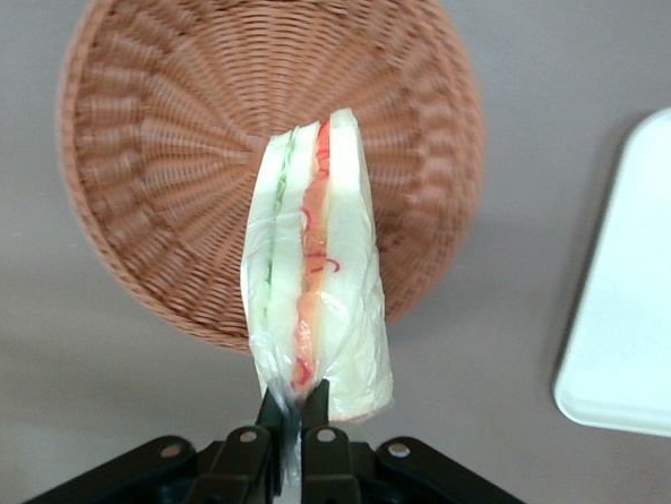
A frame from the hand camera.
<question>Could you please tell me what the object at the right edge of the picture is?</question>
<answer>It is a smooth, pale, flat object with rounded corners, which looks like a tray or a lid.</answer>
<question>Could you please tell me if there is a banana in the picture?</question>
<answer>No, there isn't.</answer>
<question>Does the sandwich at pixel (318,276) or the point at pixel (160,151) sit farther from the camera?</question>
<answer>the point at pixel (160,151)</answer>
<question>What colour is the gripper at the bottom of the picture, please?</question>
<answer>Black</answer>
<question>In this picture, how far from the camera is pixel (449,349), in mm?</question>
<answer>approx. 385 millimeters</answer>
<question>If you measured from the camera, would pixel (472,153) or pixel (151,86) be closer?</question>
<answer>pixel (472,153)</answer>
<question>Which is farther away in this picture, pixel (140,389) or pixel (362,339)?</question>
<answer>pixel (140,389)</answer>
